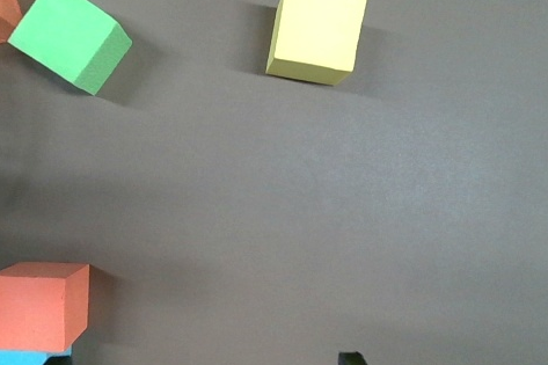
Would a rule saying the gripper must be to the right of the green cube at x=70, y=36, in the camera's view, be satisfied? Yes
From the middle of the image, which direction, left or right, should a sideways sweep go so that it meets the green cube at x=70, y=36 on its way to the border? Left
